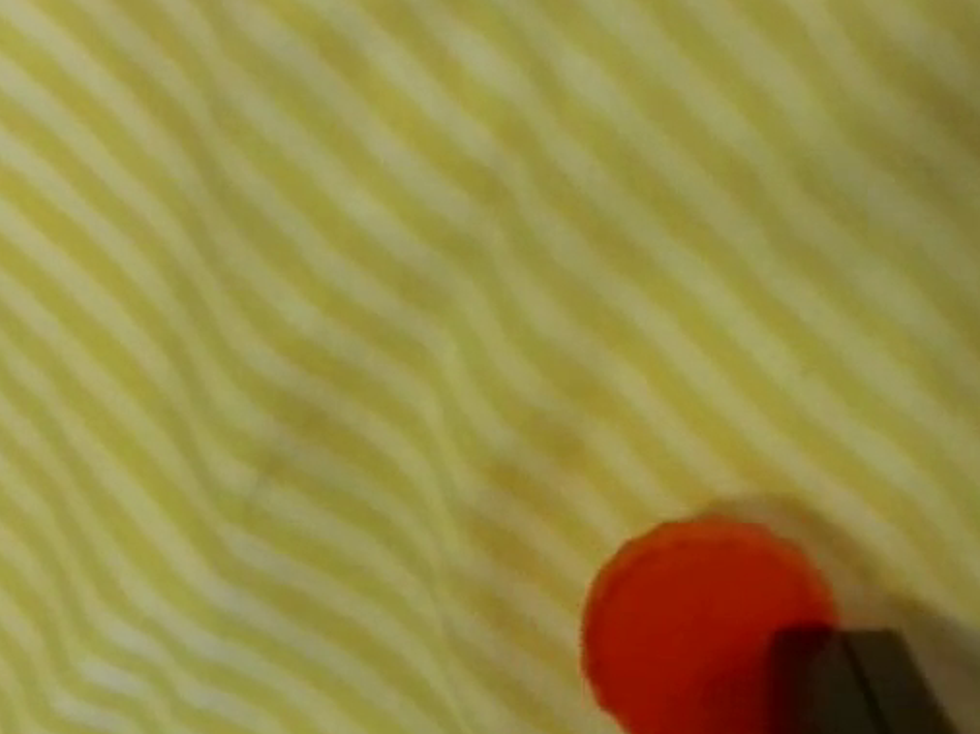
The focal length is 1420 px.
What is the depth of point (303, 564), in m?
0.201
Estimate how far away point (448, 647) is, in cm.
19.7
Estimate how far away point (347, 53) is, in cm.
18.3
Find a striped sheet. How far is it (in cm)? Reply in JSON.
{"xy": [150, 244], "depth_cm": 20.0}
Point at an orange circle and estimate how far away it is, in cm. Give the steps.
Location: (709, 589)
Edges: (587, 597), (769, 658)
Span in the image = √((769 - 587)² + (658 - 597)²) = 192 px
Physical span ≈ 2.3 cm
Distance from the camera = focal length × physical span / span in the image = 1420 × 2.3 / 192 = 17.0 cm
